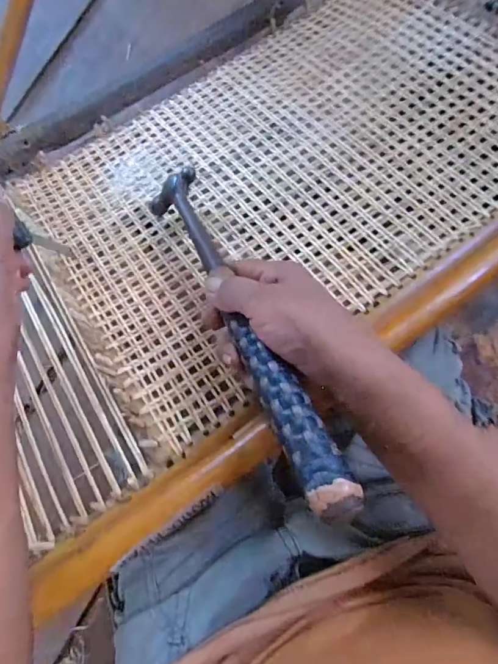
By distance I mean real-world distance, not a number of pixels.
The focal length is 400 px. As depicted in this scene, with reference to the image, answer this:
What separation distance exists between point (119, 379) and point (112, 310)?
0.221 feet

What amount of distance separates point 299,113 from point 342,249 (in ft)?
0.586

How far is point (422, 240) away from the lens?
33.9cm

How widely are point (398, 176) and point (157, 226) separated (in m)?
0.232

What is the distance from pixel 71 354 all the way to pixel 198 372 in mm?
113

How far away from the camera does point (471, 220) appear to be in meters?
0.341

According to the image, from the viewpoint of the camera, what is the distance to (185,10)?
762 mm

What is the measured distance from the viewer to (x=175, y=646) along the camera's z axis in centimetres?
27.5

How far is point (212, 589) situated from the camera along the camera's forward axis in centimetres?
28.4

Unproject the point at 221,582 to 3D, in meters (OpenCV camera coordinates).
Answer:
(-0.020, 0.180, 0.286)

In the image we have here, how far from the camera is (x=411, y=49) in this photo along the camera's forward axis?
42.3cm

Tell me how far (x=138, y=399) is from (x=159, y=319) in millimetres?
71

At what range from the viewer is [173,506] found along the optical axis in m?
0.280

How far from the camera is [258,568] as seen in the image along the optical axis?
11.25 inches

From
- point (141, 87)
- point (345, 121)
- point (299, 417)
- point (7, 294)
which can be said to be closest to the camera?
point (299, 417)

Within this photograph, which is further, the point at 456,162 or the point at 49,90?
the point at 49,90

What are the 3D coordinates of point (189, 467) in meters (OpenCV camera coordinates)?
(-0.043, 0.097, 0.286)

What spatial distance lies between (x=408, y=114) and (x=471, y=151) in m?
0.073

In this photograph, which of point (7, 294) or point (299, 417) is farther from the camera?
point (7, 294)

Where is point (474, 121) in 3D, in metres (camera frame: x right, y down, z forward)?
(0.213, -0.199, 0.376)

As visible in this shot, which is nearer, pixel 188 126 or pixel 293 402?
pixel 293 402

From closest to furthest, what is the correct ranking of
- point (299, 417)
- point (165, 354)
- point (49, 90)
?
point (299, 417)
point (165, 354)
point (49, 90)

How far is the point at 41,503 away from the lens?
286 millimetres
